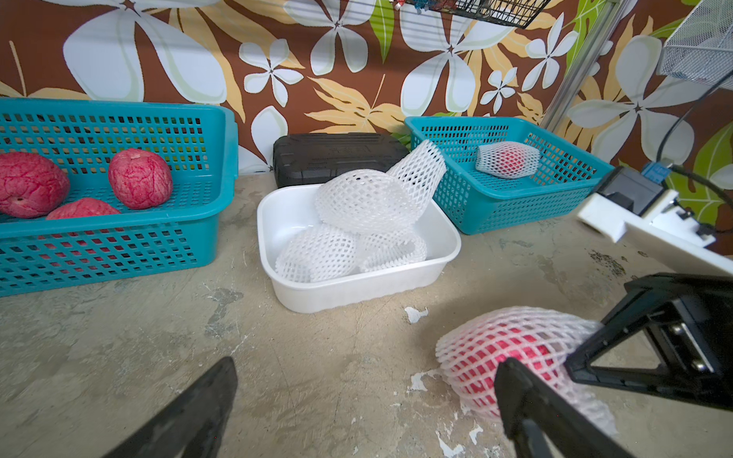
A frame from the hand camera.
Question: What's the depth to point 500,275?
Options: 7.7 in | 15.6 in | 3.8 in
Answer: 15.6 in

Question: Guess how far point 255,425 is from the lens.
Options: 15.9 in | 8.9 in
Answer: 8.9 in

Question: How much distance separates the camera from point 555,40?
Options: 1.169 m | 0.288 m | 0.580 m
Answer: 0.580 m

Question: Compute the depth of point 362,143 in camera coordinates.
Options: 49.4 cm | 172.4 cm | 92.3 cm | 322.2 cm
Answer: 49.4 cm

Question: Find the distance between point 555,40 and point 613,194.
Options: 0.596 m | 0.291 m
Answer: 0.596 m

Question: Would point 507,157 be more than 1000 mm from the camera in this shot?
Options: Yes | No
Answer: No

